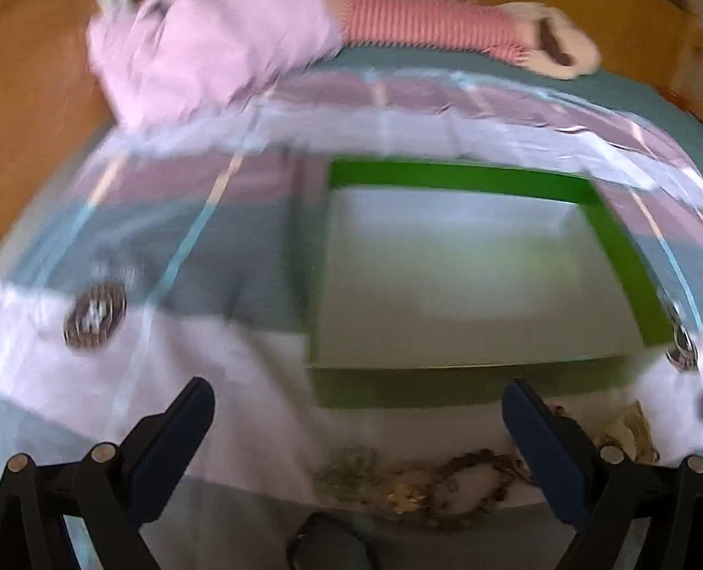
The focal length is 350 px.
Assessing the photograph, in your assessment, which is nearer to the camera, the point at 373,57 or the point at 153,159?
the point at 153,159

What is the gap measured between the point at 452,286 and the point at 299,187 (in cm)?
20.7

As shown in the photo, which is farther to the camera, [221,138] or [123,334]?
[221,138]

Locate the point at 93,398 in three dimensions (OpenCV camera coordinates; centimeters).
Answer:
(-22.4, 10.0, 23.5)

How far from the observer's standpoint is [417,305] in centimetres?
29.7

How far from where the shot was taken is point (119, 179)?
426 millimetres

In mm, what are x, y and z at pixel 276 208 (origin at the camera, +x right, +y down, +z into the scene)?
(-81, -83, 373)

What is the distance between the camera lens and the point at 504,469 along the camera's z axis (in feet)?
0.682

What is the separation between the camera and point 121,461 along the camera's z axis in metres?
0.063

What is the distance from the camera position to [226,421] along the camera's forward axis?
0.234 m

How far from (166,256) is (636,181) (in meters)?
0.692

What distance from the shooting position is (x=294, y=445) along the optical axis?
0.738ft

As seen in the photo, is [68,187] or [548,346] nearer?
[548,346]

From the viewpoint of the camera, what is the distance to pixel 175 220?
0.369 metres

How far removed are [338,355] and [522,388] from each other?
0.184 metres

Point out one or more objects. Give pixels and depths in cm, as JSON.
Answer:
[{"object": "green box", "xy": [472, 394], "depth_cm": 22.1}]

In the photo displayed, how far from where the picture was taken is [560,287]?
30.6 centimetres

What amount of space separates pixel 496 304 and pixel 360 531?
21.7 centimetres
